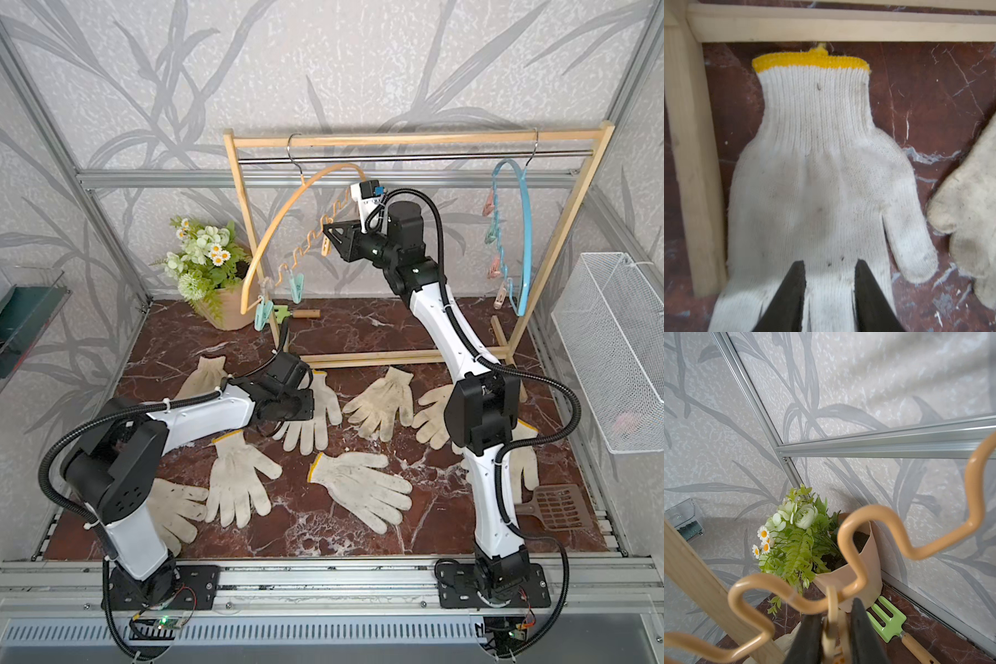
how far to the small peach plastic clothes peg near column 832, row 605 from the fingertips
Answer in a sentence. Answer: The gap from the gripper tips to the small peach plastic clothes peg near column 832, row 605 is around 0.018 m.
